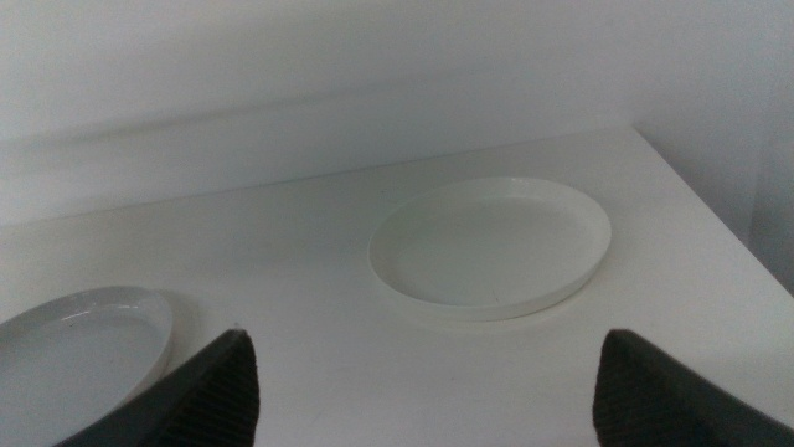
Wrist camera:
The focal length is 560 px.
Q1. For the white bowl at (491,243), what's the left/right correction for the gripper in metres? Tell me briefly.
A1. Should be 0.070m to the right.

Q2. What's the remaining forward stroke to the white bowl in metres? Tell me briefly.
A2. Looks like 0.318m.

